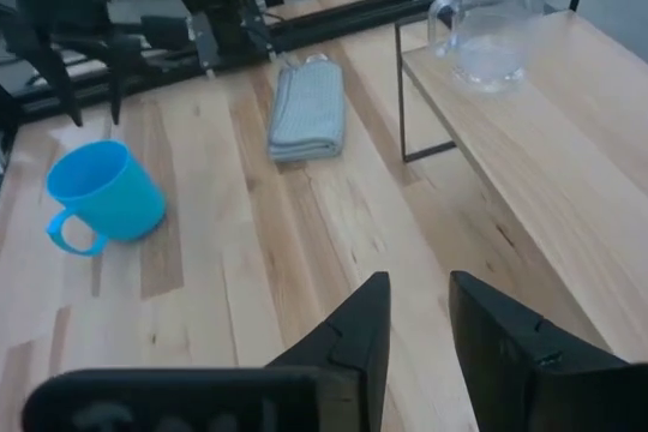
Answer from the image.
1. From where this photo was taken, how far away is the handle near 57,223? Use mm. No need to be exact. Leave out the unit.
383
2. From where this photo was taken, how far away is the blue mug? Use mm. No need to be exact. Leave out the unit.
424
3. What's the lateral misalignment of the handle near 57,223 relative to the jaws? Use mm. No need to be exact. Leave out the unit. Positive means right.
-333
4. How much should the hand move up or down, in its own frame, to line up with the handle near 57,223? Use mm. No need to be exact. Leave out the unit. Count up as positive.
-84
